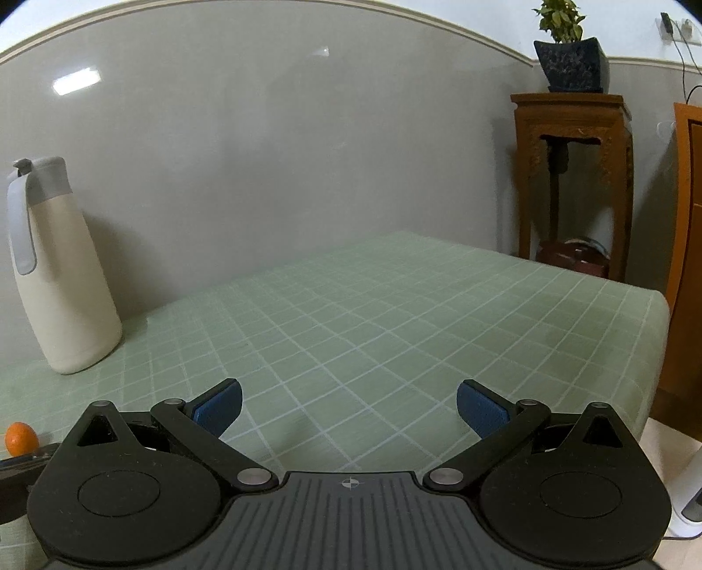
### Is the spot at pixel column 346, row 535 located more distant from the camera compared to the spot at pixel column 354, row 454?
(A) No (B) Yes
A

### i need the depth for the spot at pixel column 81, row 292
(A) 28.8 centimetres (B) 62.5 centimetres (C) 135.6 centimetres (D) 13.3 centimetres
A

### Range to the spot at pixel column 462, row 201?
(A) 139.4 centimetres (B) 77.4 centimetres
B

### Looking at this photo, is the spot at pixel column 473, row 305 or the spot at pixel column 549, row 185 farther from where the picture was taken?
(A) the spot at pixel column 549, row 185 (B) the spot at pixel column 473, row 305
A

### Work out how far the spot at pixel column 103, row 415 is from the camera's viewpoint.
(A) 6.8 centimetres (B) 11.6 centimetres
A

